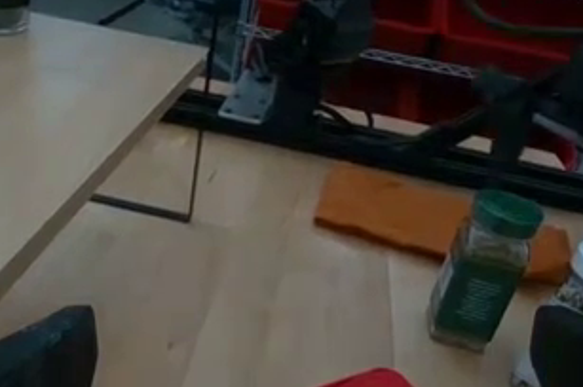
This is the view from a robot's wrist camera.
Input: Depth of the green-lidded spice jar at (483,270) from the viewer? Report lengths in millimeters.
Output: 401 millimeters
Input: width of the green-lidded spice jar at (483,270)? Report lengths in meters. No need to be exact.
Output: 0.05 meters
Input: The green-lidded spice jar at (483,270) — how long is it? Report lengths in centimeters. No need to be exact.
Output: 11 centimeters
